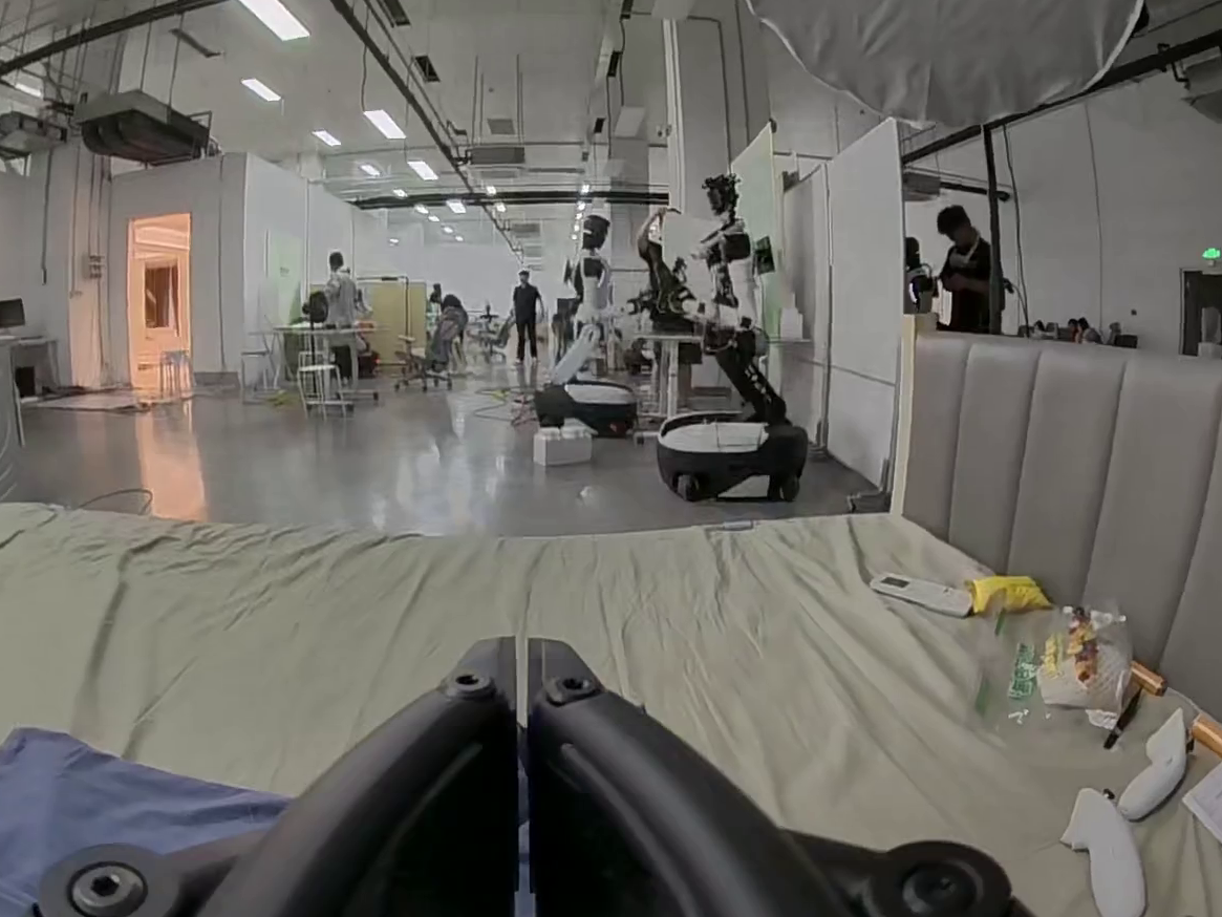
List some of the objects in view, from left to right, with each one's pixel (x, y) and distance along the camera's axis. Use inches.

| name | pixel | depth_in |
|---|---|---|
| white remote control | [937, 597] | 25.3 |
| yellow packet | [1006, 593] | 22.6 |

